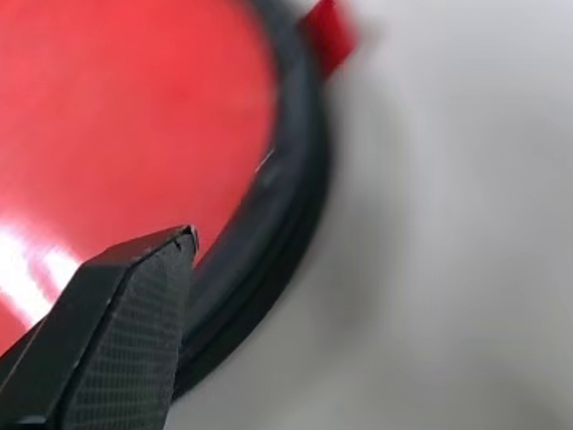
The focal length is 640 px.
What's the z-distance of the spot at pixel <272, 61> from the camera?
Options: 4.0 cm | 8.3 cm | 35.5 cm | 17.2 cm
17.2 cm

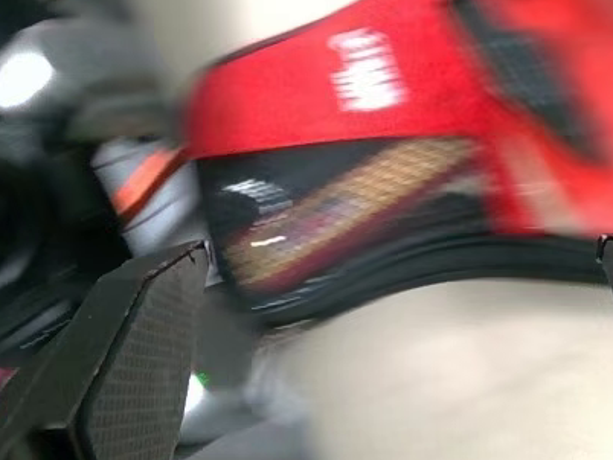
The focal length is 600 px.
What's the z-distance of the spot at pixel <89, 328> from the camera?
Options: 7.1 cm | 5.0 cm
7.1 cm

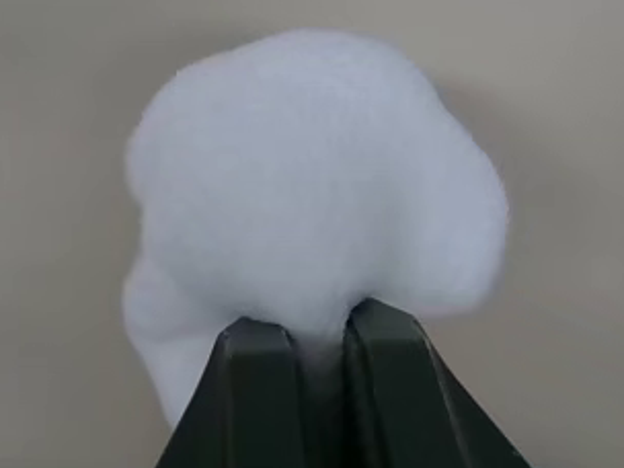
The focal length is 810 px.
What's the z-distance of the spot at pixel <220, 384> from the camera?
Options: 7.2 cm | 0.8 cm | 3.5 cm | 1.7 cm
7.2 cm

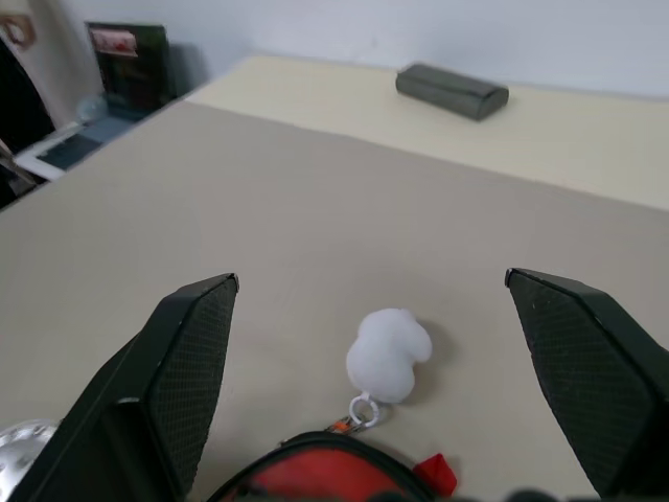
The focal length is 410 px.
What's the z-distance of the spot at pixel <594, 333> from the camera?
Options: 11.8 cm | 7.1 cm
7.1 cm

